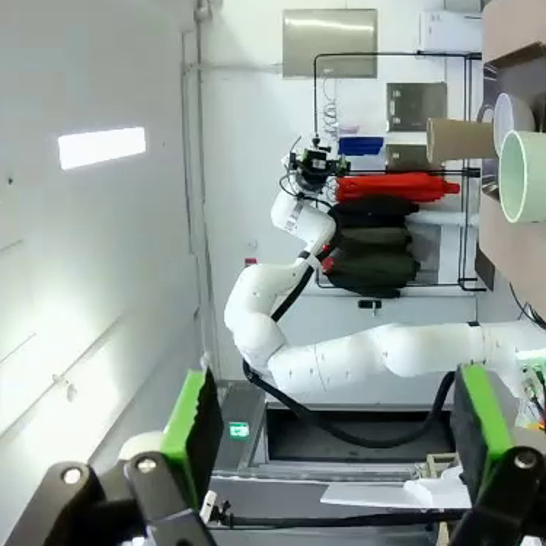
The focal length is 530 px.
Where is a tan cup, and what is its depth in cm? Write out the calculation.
Position in the image: (453, 140)
Endpoints: (461, 121), (461, 159)
Span in the image = 159 - 121 = 38 px
Actual span: about 7.1 cm
Distance from the camera = focal length * actual span / span in the image = 530 * 7.1 / 38 = 99.0 cm
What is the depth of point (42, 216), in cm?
228.8
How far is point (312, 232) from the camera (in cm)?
135.1
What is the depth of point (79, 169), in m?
2.611
